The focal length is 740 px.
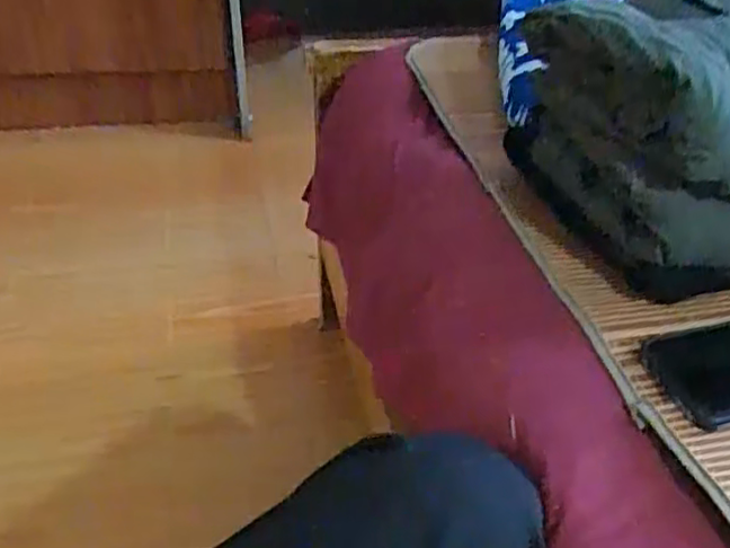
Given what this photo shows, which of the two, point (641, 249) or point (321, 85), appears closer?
point (641, 249)

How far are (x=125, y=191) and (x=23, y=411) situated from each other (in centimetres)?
55.0

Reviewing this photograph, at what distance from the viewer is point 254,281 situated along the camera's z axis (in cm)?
124.7

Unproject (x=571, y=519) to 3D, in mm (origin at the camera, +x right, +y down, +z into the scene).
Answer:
(117, 139, 400)

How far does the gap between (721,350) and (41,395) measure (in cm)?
89.3

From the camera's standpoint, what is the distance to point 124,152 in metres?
1.592

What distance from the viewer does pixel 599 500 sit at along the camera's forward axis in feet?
1.325

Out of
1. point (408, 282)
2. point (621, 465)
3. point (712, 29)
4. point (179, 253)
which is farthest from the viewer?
point (179, 253)

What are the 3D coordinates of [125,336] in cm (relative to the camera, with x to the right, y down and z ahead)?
(-36.3, 9.9, 115.6)

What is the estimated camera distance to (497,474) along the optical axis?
390mm

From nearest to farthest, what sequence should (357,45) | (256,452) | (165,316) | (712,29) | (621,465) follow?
(621,465) → (712,29) → (357,45) → (256,452) → (165,316)

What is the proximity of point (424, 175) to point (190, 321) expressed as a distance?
1.919 ft

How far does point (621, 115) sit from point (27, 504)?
815 mm

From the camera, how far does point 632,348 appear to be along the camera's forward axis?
485 millimetres

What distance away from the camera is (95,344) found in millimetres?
1148

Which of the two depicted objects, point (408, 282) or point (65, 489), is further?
point (65, 489)

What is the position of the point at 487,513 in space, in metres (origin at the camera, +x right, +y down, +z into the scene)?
(0.064, 0.125, 0.371)

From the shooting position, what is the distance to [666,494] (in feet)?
1.315

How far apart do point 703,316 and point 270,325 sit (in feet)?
2.511

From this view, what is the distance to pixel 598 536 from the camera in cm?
38.9

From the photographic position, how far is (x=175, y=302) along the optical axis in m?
1.204

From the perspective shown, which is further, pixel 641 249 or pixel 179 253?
pixel 179 253

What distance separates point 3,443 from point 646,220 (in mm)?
860
